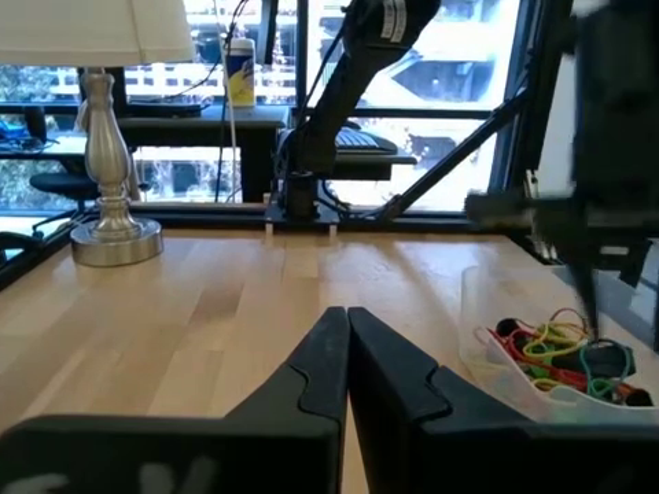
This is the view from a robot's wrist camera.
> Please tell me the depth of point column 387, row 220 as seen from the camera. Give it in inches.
About 30.2 in.
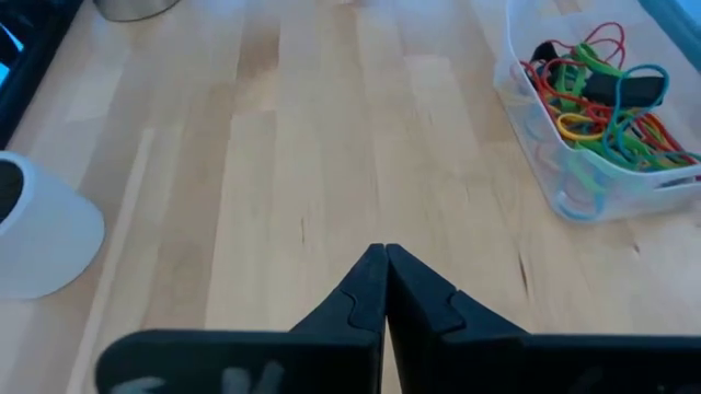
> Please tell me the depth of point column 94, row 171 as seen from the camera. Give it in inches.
About 13.6 in.
